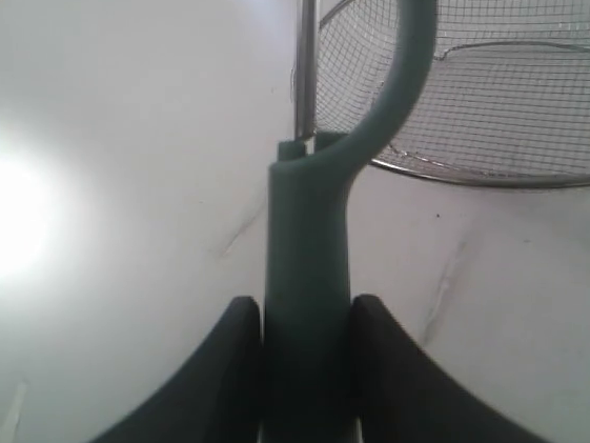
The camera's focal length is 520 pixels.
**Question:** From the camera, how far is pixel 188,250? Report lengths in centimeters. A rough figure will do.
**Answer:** ~45 cm

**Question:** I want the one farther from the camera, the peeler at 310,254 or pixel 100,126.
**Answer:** pixel 100,126

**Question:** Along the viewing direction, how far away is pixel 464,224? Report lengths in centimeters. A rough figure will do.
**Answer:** ~36 cm

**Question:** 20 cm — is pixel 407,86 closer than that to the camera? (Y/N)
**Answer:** Y

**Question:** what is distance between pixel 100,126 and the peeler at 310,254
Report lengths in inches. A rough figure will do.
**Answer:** ~23 in

